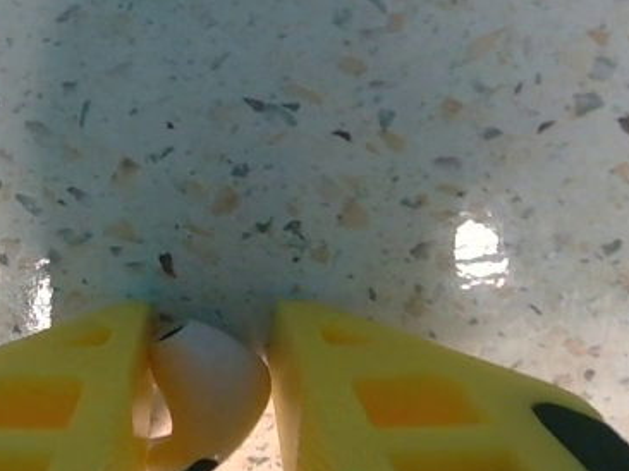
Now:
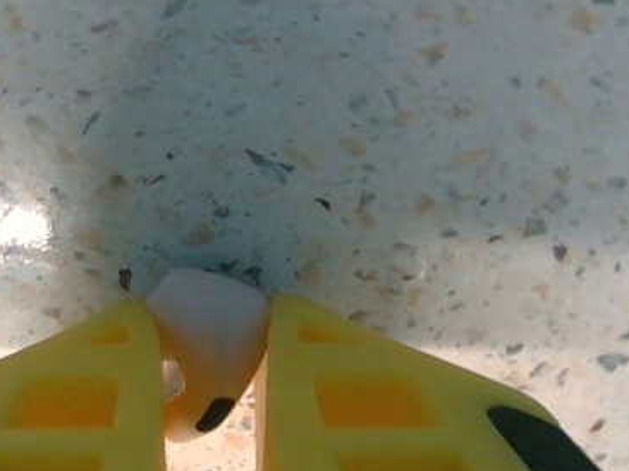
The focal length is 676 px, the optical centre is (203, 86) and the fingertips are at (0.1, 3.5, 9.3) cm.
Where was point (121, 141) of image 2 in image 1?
[119, 124]
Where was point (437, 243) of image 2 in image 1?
[481, 147]
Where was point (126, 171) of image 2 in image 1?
[133, 152]
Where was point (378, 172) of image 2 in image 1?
[390, 86]
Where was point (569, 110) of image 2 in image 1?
out of view
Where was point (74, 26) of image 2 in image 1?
[40, 22]
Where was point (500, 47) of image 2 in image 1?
out of view
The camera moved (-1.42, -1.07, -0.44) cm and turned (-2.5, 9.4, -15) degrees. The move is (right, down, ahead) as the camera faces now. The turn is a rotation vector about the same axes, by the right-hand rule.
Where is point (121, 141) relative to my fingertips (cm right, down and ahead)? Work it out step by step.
In image 1: (119, 124)
Lens distortion: small
With the camera's turn undone = (119, 124) rotated by (2.5, -9.4, 15) degrees = (1, 57)
Shift in x = 1 - 121 = -120 px
Pixels from centre = 1 - 203 = -202 px
Depth = (focal length * move right - pixels from centre * move ahead) / shift = (676 * (-1.42) - (-202) * (-0.44)) / (-120) = (-959.92 - 88.88) / (-120) = -1048.8 / (-120) = 8.7 cm
Right of the camera = (x - centre x) * depth / focal length = (121 - 203) * 8.7 / 676 = -1.1 cm
Down from the camera = (y - centre y) * depth / focal length = (141 - 86) * 8.7 / 676 = 0.7 cm
Offset = (right, down, depth) - fingertips = (-1.1, 0.7, 8.7) - (0.1, 3.5, 9.3) = (-1.2, -2.8, -0.6) cm
Between the fingers? no
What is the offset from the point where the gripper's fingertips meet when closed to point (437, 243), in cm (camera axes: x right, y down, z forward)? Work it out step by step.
In image 1: (481, 147)
Lens distortion: small
With the camera's turn undone = (481, 147) rotated by (2.5, -9.4, 15) degrees = (339, 167)
Shift in x = 339 - 437 = -98 px
Pixels from centre = 339 - 203 = 136 px
Depth = (focal length * move right - pixels from centre * move ahead) / shift = (676 * (-1.42) - 136 * (-0.44)) / (-98) = (-959.92 - (-59.84)) / (-98) = -900.08 / (-98) = 9.2 cm
Right of the camera = (x - centre x) * depth / focal length = (437 - 203) * 9.2 / 676 = 3.2 cm
Down from the camera = (y - centre y) * depth / focal length = (243 - 86) * 9.2 / 676 = 2.1 cm
Offset = (right, down, depth) - fingertips = (3.2, 2.1, 9.2) - (0.1, 3.5, 9.3) = (3.1, -1.4, -0.1) cm
Between the fingers? maybe
